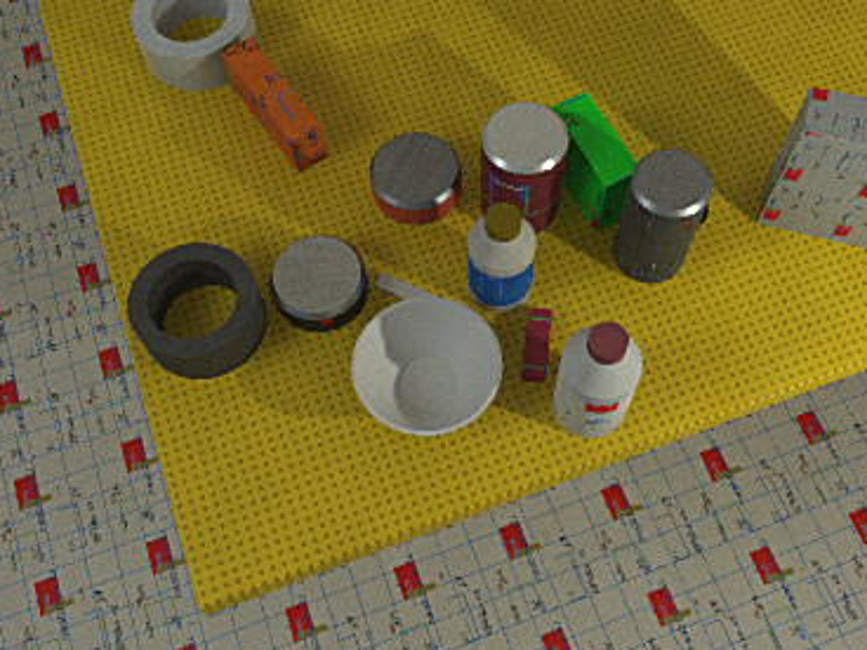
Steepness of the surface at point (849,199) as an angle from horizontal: 90°
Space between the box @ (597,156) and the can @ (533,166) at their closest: 1.2 centimetres
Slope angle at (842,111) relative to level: 0°
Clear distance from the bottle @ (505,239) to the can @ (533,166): 2.3 centimetres
